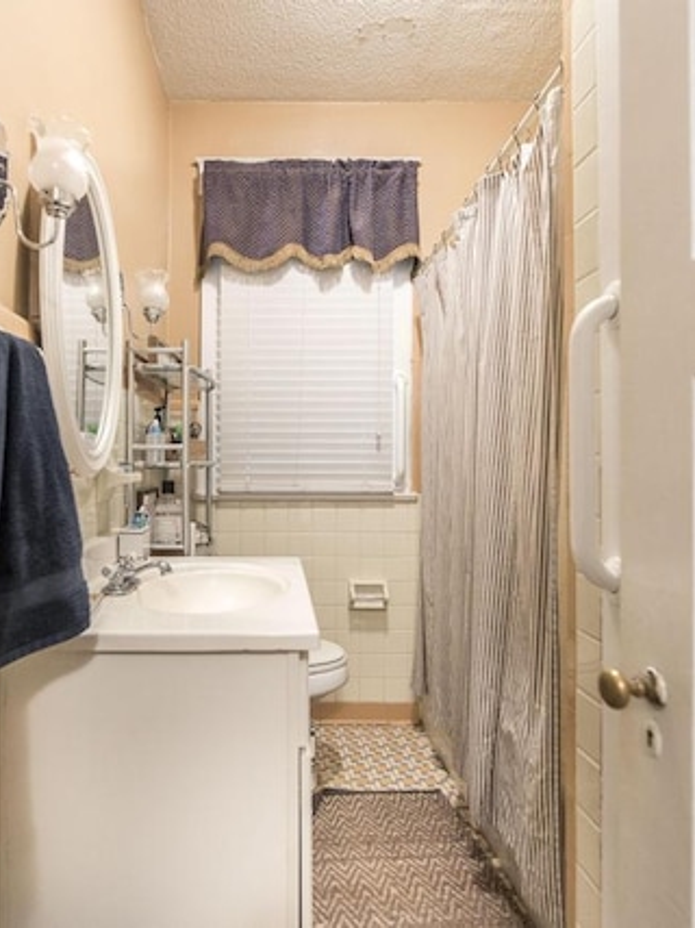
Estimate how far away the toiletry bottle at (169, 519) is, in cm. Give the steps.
Edge pixels: (167, 479), (167, 550)
Real size ≈ 24.1 cm
Size in pixels = 550 - 479 = 71 px
Focal length ≈ 510 px
Distance = focal length × real size / size in pixels = 510 × 24.1 / 71 = 173.1 cm
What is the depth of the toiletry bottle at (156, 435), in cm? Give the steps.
Edge pixels: (155, 407), (155, 465)
Real size ≈ 20.7 cm
Size in pixels = 465 - 407 = 58 px
Distance = focal length × real size / size in pixels = 510 × 20.7 / 58 = 182.0 cm
